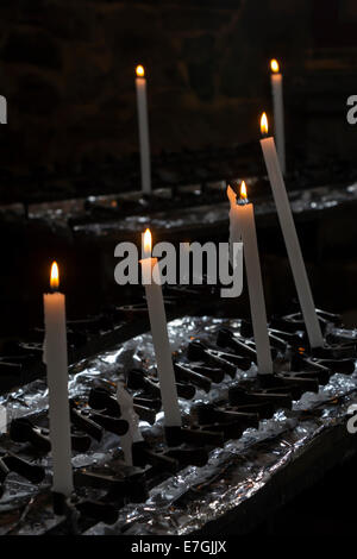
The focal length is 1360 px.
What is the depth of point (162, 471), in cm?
102.1
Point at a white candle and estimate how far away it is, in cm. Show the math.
Location: (289, 237)
Endpoints: (263, 113), (318, 346)
Span in pixels = sqrt((318 - 263)^2 + (346 - 113)^2) = 239 px
Real span ≈ 21.7 cm
Depth = focal length * real span / span in pixels = 1360 * 21.7 / 239 = 123.5 cm
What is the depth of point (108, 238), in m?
1.80
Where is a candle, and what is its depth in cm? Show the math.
Location: (57, 385)
Endpoints: (52, 264), (62, 492)
Span in pixels = sqrt((62 - 52)^2 + (492 - 264)^2) = 228 px
Real span ≈ 16.2 cm
Depth = focal length * real span / span in pixels = 1360 * 16.2 / 228 = 96.6 cm
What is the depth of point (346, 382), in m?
1.22
